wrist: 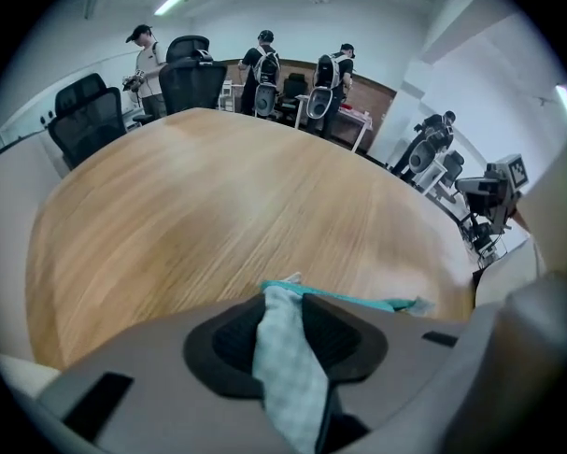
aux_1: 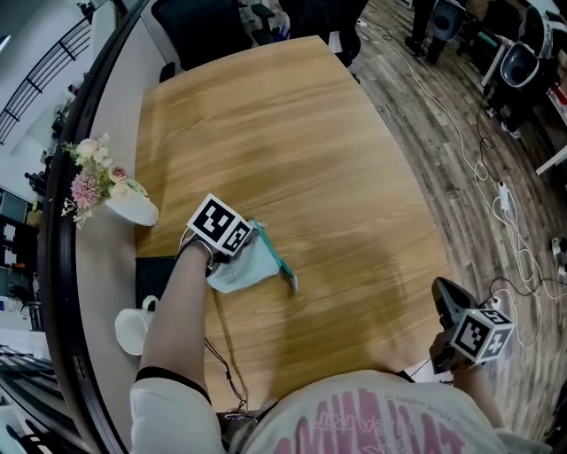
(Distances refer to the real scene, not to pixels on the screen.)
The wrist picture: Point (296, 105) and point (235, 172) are 303 cm apart.
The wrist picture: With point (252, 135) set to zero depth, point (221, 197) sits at -14 cm.
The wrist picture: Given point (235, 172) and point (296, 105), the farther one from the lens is point (296, 105).
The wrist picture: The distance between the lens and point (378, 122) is 209 cm.
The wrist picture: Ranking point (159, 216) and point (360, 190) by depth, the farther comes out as point (360, 190).
